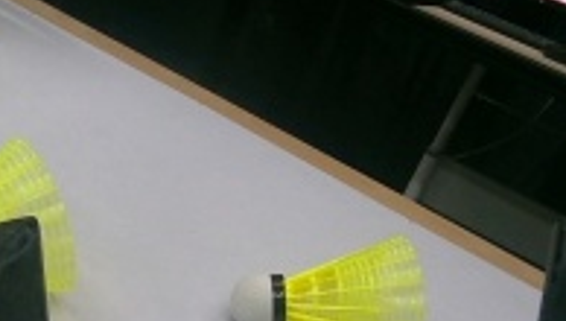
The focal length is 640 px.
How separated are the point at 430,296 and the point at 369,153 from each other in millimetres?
1419

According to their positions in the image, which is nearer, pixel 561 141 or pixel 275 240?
pixel 275 240

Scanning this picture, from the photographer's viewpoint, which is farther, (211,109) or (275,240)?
(211,109)

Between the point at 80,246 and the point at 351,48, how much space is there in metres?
1.484

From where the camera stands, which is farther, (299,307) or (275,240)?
(275,240)

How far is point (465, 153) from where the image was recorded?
1.768m

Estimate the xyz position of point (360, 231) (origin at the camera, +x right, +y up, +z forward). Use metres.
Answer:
(0.051, -0.048, 0.426)

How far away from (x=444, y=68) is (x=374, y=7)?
0.534 metres

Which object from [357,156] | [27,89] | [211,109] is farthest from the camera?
[357,156]

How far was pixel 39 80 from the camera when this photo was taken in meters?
0.457

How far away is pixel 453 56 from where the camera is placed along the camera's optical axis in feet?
5.415

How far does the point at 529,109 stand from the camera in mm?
1699

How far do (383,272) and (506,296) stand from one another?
0.602 feet

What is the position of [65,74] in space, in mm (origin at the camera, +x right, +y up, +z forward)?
(-168, 66, 487)

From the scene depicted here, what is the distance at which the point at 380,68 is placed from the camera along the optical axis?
67.42 inches

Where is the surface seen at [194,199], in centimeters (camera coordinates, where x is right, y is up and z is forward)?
(-5.4, -2.4, 38.0)

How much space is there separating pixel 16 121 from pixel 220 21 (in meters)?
1.329

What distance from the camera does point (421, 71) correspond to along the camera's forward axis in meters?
1.682

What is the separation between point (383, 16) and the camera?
1.184m

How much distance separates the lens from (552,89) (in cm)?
113.1

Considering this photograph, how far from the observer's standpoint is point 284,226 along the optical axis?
0.393m

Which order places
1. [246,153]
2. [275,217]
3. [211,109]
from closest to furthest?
[275,217] → [246,153] → [211,109]

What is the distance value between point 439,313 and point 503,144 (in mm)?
1473
